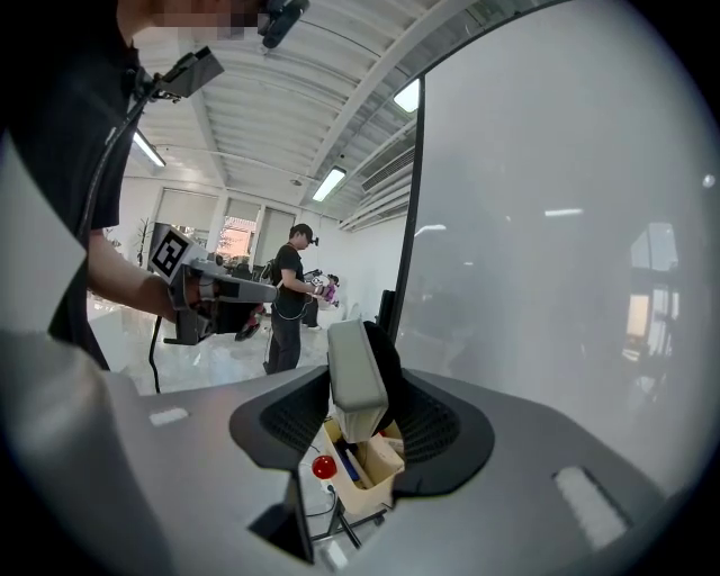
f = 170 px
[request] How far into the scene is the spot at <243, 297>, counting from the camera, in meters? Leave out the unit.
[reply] 0.19
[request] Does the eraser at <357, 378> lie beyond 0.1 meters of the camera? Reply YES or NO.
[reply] NO.
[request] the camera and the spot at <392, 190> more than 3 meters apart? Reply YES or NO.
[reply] NO.
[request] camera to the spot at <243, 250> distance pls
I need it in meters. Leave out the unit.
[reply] 3.42
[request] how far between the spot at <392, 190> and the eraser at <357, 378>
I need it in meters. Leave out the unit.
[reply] 2.75
